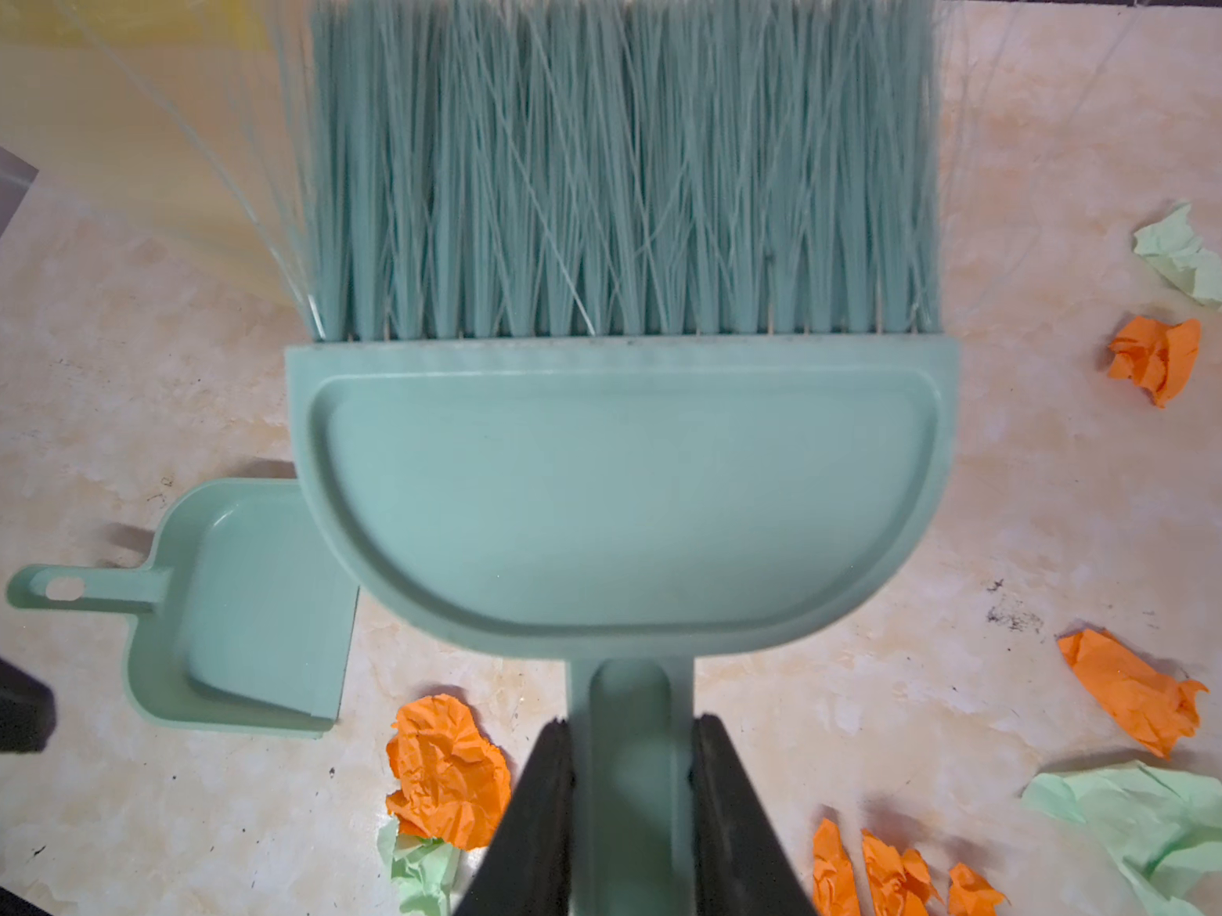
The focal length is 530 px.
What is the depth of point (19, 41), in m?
0.203
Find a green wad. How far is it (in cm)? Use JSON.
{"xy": [1148, 820], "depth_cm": 23.7}
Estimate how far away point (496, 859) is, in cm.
6.5
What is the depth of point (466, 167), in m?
0.095
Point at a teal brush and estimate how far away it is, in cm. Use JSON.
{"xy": [627, 488], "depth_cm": 9.3}
